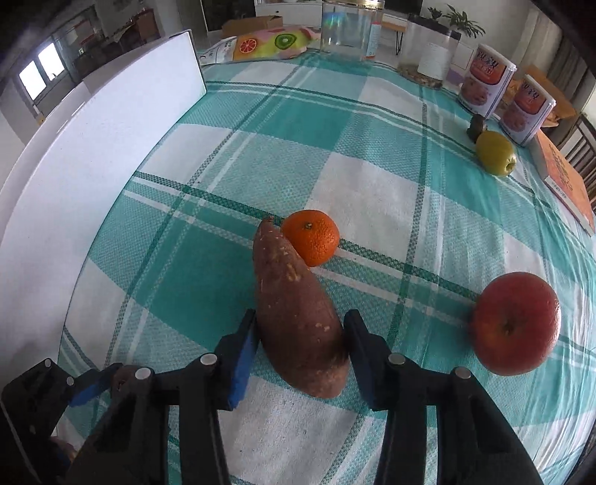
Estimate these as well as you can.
Please identify which of the orange at column 310, row 237 and the sweet potato at column 297, row 318 is nearest the camera. Answer: The sweet potato.
Please identify which of the spot at column 443, row 135 and the spot at column 349, row 182 is nearest the camera. Answer: The spot at column 349, row 182.
Please identify which of the spot at column 447, row 178 and the spot at column 343, row 429 is nearest the camera. Answer: The spot at column 343, row 429.
Please identify which of the spot at column 446, row 207 and the spot at column 286, row 77 is nearest the camera. Answer: The spot at column 446, row 207.
What's the z-distance of the spot at column 209, row 267 from the camera? Round it. Answer: About 14 cm.
What's the length of the vector from the sweet potato at column 297, row 318 to the orange at column 310, row 237? Round it. Answer: About 5 cm.
